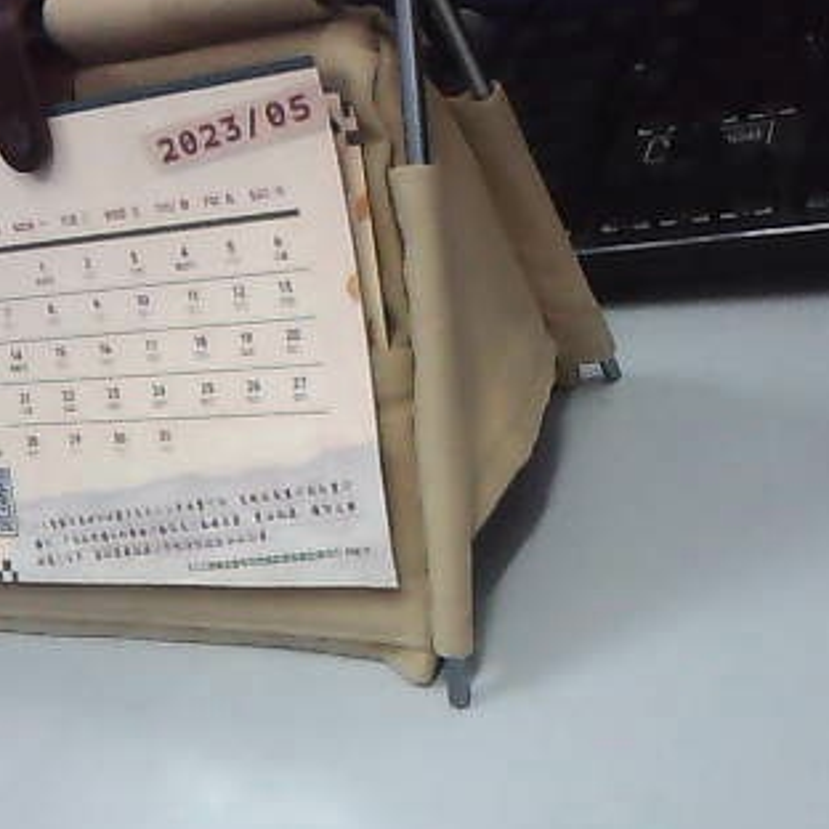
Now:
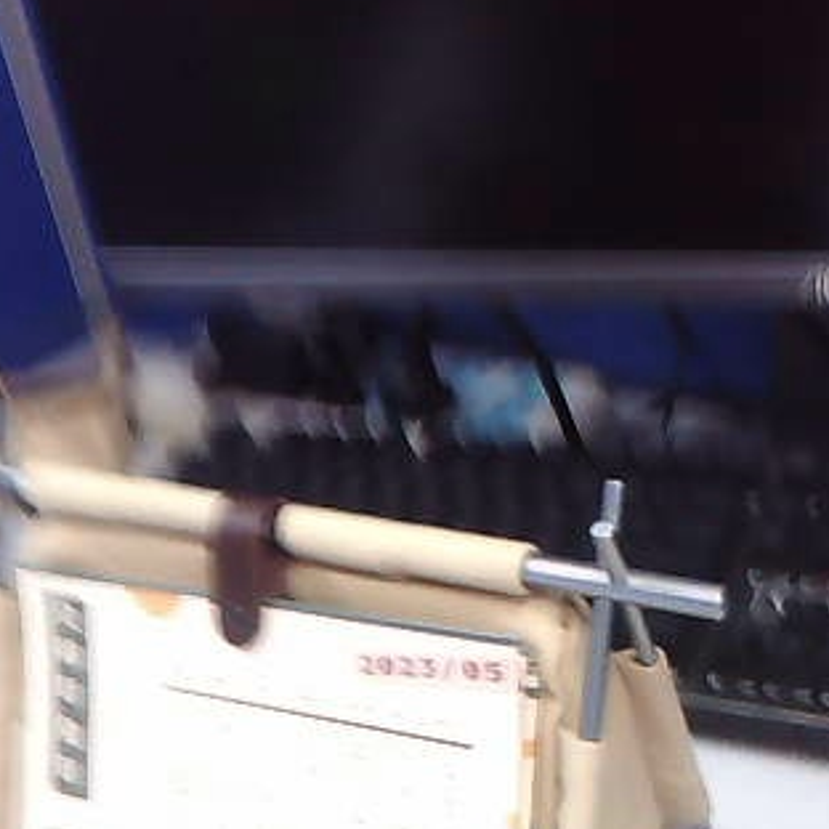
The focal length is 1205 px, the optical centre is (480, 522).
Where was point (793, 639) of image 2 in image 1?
[684, 163]
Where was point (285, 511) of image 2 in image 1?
[50, 2]
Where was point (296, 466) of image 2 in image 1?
hidden
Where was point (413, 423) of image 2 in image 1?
hidden
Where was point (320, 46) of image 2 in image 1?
out of view
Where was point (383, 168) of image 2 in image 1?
out of view
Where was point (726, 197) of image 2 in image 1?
out of view
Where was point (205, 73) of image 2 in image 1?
out of view
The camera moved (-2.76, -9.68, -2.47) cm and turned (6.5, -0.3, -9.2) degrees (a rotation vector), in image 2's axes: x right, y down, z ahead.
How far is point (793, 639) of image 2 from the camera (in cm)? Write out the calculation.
Same point in image 1: (684, 163)
Lens distortion: small
Without the rotation = (684, 163) rotated by (-6.5, 0.3, 9.2) degrees = (728, 343)
Disparity in y = 343 − 639 = -296 px
Pixels from centre = 343 − 522 = -179 px
Depth = (focal length × move down − pixels from centre × move ahead) / disparity = (1205 × (-9.68) − (-179) × (-2.47)) / (-296) = (-11664.4 − 442.13) / (-296) = -12106.53 / (-296) = 40.9 cm
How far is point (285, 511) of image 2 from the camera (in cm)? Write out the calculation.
Same point in image 1: (50, 2)
Lens distortion: small
Without the rotation = (50, 2) rotated by (-6.5, 0.3, 9.2) degrees = (150, 100)
Disparity in y = 100 − 511 = -411 px
Pixels from centre = 100 − 522 = -422 px
Depth = (focal length × move down − pixels from centre × move ahead) / disparity = (1205 × (-9.68) − (-422) × (-2.47)) / (-411) = (-11664.4 − 1042.34) / (-411) = -12706.74 / (-411) = 30.9 cm
